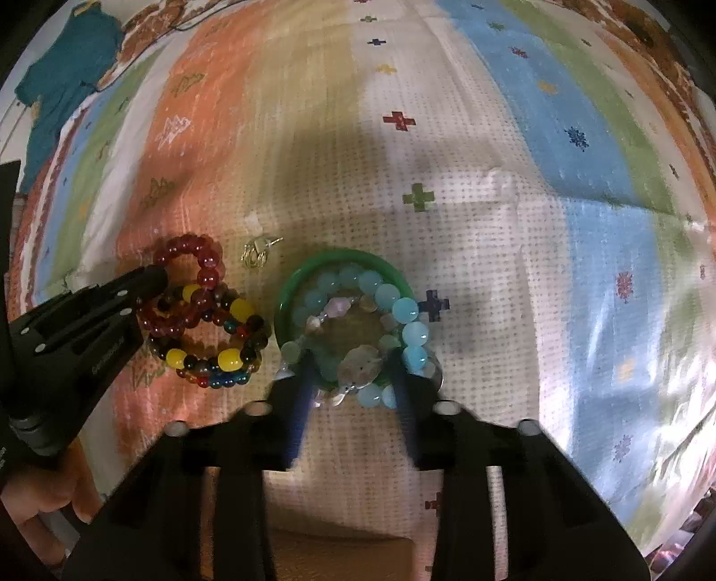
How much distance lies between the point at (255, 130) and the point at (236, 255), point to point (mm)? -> 93
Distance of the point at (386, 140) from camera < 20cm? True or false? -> True
